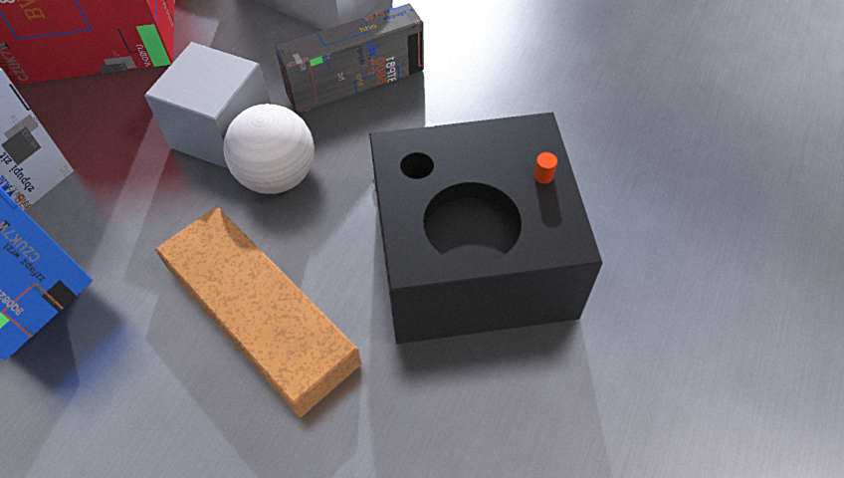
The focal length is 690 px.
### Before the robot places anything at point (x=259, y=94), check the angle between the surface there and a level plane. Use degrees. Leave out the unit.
90

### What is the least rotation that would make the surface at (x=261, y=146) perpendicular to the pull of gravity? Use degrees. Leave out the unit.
37

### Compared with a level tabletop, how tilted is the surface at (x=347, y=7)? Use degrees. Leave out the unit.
90

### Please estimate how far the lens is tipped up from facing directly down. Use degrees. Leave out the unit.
32

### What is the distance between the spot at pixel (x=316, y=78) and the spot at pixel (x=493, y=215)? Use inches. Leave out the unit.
4.8

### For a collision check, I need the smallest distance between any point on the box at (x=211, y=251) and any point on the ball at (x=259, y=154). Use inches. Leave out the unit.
0.6

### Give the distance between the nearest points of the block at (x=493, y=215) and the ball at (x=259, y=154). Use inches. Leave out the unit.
1.1

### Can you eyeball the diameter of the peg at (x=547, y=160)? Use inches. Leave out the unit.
0.3

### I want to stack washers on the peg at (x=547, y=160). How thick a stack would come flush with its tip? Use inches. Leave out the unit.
0.4

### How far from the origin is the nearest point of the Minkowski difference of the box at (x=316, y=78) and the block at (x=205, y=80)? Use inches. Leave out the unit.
0.4

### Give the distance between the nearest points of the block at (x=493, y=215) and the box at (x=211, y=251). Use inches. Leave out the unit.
0.6

